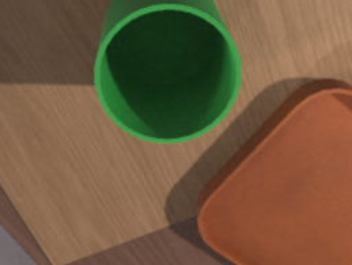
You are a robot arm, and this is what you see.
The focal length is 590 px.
Q: How far off is the surface at column 261, row 215 from whoever took this picture?
A: 49.6 centimetres
Q: Work out how far the mug located at column 166, row 55 is from the camera's viewpoint.
A: 42.9 centimetres
Q: Depth to the tray located at column 329, row 198, please.
A: 49.2 centimetres
Q: I'd like the distance from the camera to the surface at column 137, row 14.
A: 32.3 centimetres
Q: For this image, determine the depth of the surface at column 63, row 174.
A: 47.2 centimetres
Q: What distance is the surface at column 312, row 59 from the camera at?
A: 44.2 centimetres
